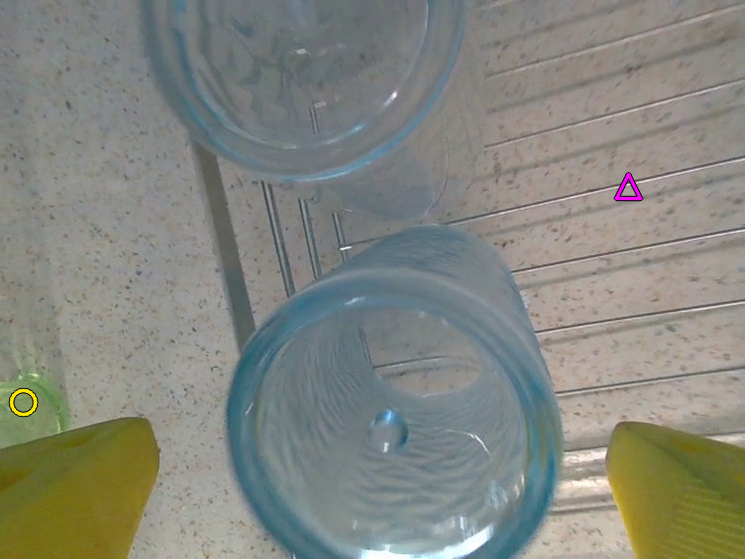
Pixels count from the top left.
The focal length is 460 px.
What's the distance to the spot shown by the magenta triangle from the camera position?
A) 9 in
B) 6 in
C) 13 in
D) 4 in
A
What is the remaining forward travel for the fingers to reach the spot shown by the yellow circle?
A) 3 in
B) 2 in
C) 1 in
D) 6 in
D
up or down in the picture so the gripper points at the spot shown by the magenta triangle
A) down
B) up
B
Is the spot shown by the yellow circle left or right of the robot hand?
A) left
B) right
A
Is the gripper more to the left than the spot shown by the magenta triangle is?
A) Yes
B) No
A
